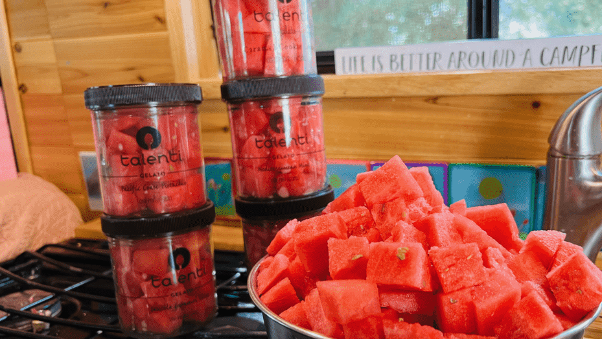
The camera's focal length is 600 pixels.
Camera-to-clear plastic jar at (262, 10) range? Answer in a sentence.
The clear plastic jar at (262, 10) appears at a camera distance of 531 millimeters.
Which one's further back, the black screw-on lid at (140, 94) or the pile of watermelon cubes at (423, 269)? Answer in a sentence.
In terms of distance to the camera, between the black screw-on lid at (140, 94) and the pile of watermelon cubes at (423, 269) the larger belongs to the black screw-on lid.
camera to the watermelon chunk at (419, 338) distance pls
Answer in a sentence.
The estimated depth of the watermelon chunk at (419, 338) from the camera is 358 millimeters.
